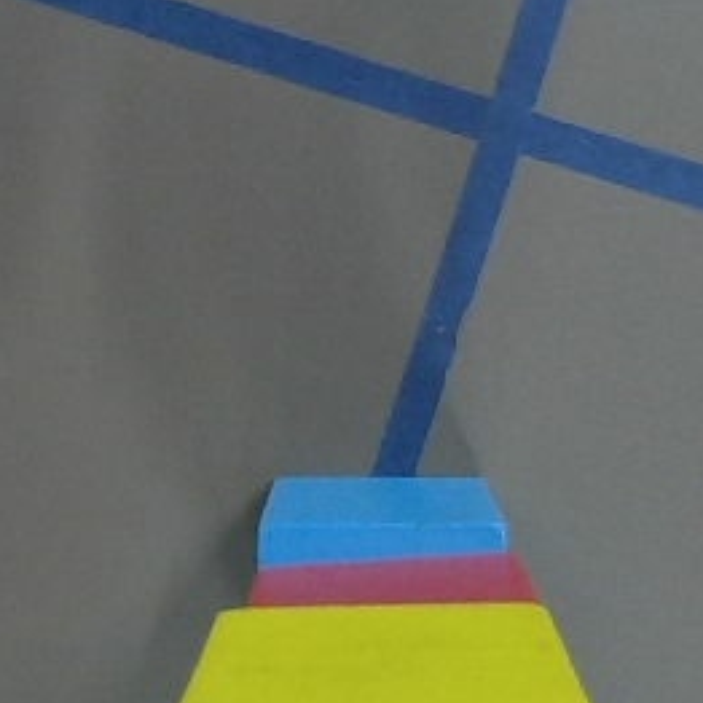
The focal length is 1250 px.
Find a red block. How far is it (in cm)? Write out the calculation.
Pixel: (476, 578)
Opposite edges: (252, 587), (526, 576)
Span in pixels = sqrt((526 - 252)^2 + (587 - 576)^2) = 274 px
True span: about 4.9 cm
Distance = focal length * true span / span in pixels = 1250 * 4.9 / 274 = 22.4 cm
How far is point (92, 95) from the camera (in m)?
0.285
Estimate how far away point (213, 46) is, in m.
0.284
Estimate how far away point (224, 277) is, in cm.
28.8
